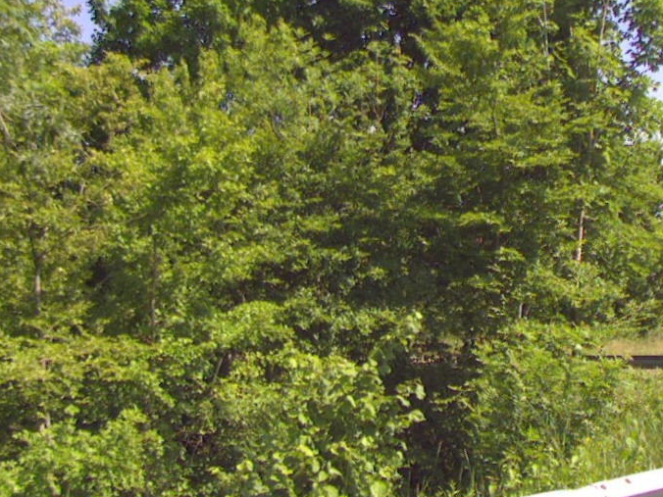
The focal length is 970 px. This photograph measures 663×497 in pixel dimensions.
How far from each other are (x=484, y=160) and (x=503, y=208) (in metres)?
0.90

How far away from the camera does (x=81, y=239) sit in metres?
11.2

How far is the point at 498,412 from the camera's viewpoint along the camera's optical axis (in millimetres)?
10041

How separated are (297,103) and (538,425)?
10441 millimetres

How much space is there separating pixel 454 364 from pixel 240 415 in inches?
221

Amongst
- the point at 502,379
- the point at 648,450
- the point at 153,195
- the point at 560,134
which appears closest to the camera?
the point at 648,450

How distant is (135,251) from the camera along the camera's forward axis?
1214cm

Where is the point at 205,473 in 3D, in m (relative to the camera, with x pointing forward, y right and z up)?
(11.99, -1.59, -2.72)

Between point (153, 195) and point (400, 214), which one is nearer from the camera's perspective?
point (153, 195)

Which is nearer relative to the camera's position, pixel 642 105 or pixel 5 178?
pixel 5 178

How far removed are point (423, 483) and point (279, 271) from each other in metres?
4.67

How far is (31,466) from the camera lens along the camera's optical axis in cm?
788

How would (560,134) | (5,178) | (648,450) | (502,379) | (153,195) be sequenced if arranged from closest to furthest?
(648,450) < (5,178) < (153,195) < (502,379) < (560,134)

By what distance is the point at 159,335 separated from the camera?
10457mm

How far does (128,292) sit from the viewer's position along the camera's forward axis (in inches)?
449

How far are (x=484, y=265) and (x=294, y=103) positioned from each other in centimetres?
555

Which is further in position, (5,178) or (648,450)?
(5,178)

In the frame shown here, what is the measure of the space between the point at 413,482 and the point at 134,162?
303 inches

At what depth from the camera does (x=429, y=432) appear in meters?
16.0

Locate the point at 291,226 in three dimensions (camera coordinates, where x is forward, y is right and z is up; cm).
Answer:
(1347, -56, 28)

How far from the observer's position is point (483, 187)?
48.3 feet

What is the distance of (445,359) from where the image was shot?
16.7 m

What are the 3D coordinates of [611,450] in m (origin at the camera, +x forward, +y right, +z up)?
(6.97, 1.98, -1.39)
